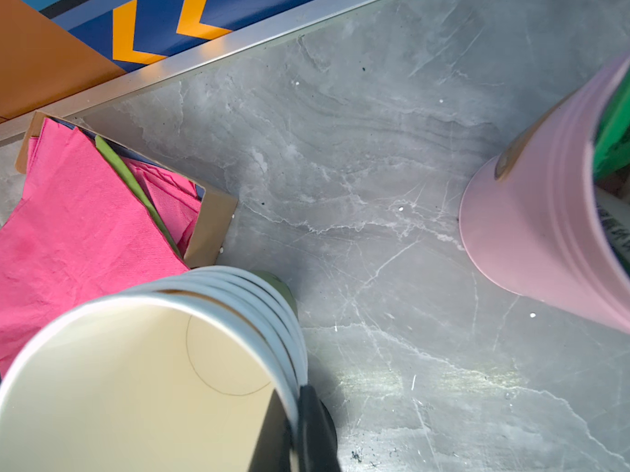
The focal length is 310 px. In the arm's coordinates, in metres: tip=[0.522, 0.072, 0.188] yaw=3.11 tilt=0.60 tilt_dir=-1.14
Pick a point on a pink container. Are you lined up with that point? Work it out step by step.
Pink container: pixel (540, 245)
Going straight down, the gripper lands at: (352, 302)
Offset right in the image ≈ 0.087 m
Offset up in the image ≈ 0.045 m
Image right, in the arm's axes = (cos(yaw), sin(yaw)) = (cos(3.11), sin(3.11)) = (-1.000, 0.032)
Image up, in the arm's axes = (-sin(yaw), cos(yaw)) = (-0.032, -1.000)
Move = offset right × image right + offset up × image up = 0.087 × (-1.000, 0.032) + 0.045 × (-0.032, -1.000) = (-0.088, -0.042) m
New position = tip + move = (0.522, 0.072) + (-0.088, -0.042) = (0.434, 0.030) m
Length of the move = √((-0.088)² + (-0.042)²) = 0.098 m
Lined up (within 0.02 m)? 0.098 ≥ 0.02, so no
